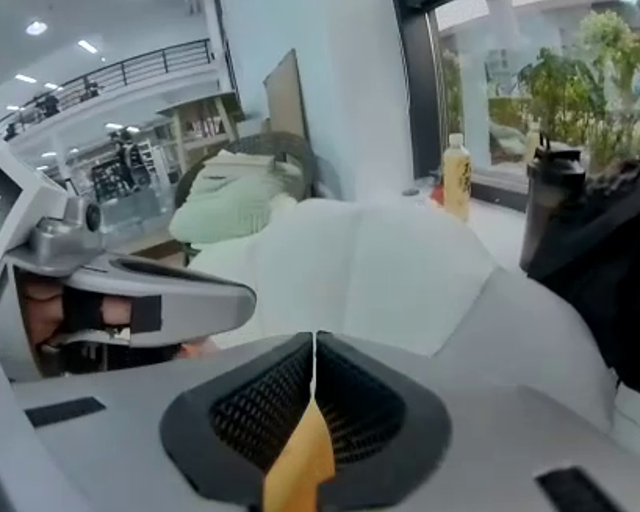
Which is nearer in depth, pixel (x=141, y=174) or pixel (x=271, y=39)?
Pixel (x=271, y=39), it seems.
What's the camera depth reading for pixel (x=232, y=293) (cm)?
Pixel (x=232, y=293) sits about 13.1 cm away.
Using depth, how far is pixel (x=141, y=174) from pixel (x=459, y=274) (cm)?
My estimate is 485.2 cm.
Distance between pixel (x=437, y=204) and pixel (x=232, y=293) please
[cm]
Around 61.8 cm, point to point.
